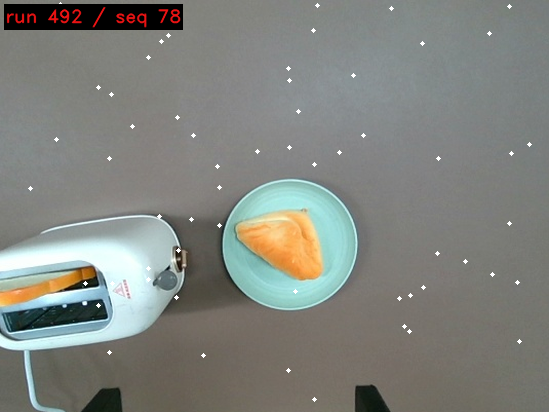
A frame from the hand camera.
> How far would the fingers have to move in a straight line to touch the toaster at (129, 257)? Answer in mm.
roughly 339 millimeters
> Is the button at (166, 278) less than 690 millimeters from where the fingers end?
yep
